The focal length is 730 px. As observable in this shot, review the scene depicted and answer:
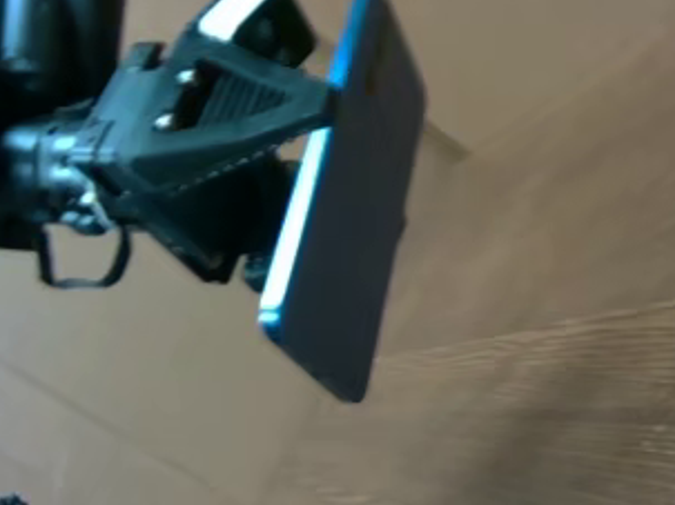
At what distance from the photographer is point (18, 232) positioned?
1.240 feet

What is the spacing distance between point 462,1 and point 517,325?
0.455 meters

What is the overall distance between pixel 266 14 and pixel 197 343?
0.732 m

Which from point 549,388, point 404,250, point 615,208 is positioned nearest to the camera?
point 549,388

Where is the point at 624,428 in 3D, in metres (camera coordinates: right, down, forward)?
(0.157, 0.096, 0.376)

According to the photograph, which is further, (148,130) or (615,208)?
(615,208)

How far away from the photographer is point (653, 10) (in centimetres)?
70.1

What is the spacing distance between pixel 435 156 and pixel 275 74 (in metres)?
0.914

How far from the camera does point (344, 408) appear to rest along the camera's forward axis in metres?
0.878

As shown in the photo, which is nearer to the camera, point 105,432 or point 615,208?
point 615,208

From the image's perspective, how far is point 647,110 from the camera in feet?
1.949

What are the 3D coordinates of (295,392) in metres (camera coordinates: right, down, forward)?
(-0.057, 0.199, 1.027)

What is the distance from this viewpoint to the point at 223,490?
979 mm

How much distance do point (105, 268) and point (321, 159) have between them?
2.665 ft

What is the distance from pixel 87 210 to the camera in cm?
33.1

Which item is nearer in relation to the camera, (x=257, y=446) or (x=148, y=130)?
(x=148, y=130)

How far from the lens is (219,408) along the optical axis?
1.001 m

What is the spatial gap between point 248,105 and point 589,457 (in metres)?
0.268

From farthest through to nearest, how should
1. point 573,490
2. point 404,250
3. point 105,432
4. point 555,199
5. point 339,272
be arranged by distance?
point 404,250, point 105,432, point 555,199, point 573,490, point 339,272

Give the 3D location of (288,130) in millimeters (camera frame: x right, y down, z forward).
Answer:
(-16, -42, 257)

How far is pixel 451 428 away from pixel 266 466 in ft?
1.615

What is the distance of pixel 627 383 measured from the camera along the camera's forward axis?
39.7cm

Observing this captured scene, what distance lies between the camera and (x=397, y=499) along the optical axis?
58.2cm
